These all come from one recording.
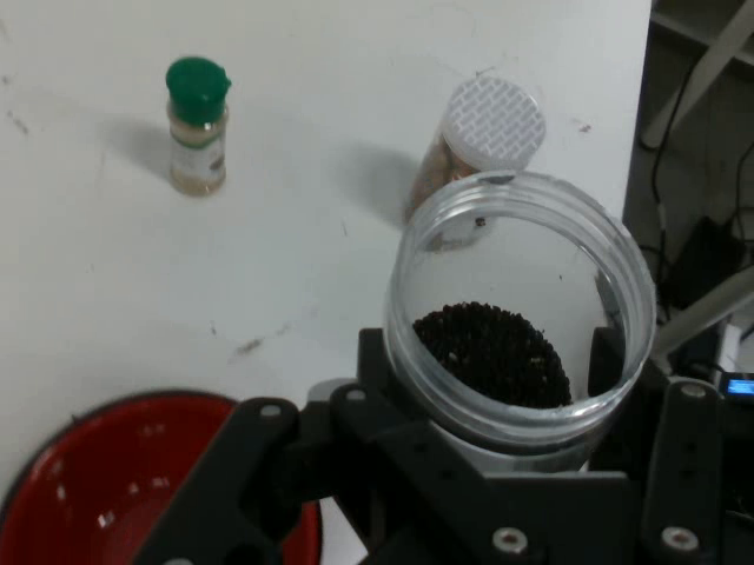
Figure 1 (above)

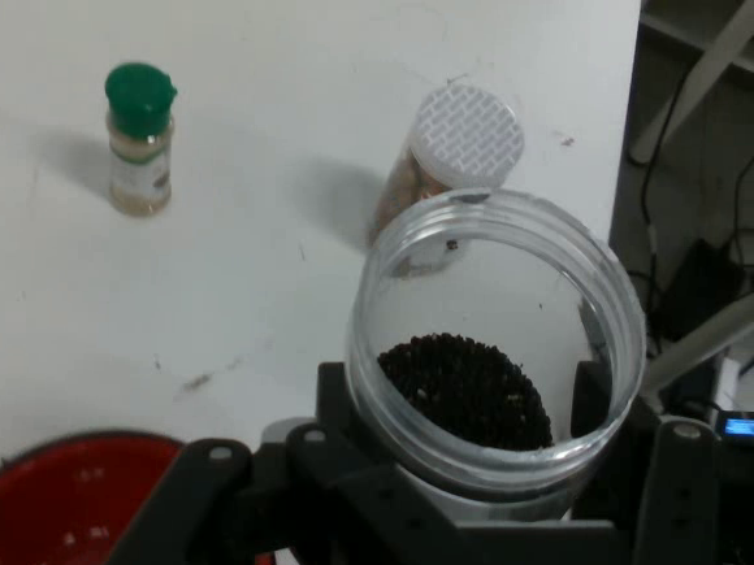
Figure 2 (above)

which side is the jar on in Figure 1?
Left.
